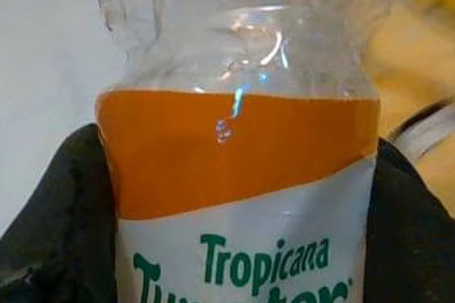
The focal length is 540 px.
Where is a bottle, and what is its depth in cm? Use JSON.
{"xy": [234, 107], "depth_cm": 6.5}
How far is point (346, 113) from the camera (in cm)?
6.8
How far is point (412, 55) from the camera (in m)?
0.315
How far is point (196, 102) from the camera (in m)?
0.066
